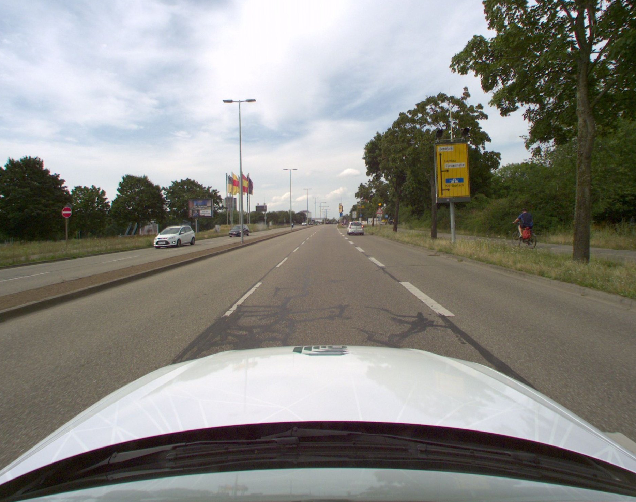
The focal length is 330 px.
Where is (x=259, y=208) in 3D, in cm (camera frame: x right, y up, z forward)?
(-1410, 1021, 7807)

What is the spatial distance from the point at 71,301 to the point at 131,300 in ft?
3.96

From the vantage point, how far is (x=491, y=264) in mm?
10803

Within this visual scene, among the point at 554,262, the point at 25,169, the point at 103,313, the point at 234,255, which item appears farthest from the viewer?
the point at 25,169

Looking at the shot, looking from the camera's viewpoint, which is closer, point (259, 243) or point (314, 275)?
point (314, 275)

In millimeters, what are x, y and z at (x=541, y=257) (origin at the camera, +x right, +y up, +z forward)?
(6540, -171, 9814)

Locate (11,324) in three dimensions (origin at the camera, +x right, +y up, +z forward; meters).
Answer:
(-4.95, -1.15, 5.43)

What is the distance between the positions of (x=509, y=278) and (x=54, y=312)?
10.3 meters

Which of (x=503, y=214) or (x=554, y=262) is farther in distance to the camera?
(x=503, y=214)

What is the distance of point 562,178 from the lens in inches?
862

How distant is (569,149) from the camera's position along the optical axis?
18.4 meters

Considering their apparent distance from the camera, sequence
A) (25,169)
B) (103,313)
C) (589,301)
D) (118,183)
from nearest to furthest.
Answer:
(103,313) → (589,301) → (25,169) → (118,183)

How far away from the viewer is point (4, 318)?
5.45m

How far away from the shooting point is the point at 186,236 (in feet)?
86.9

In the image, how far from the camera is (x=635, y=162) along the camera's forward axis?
19.5 m

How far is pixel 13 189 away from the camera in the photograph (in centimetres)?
4901

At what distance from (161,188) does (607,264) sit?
79.5 meters

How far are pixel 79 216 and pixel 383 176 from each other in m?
64.3

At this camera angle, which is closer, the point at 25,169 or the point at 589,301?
the point at 589,301

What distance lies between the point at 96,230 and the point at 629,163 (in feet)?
288

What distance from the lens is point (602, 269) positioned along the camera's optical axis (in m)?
8.24

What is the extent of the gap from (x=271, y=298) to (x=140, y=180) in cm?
7567

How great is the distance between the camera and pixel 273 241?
2768 cm
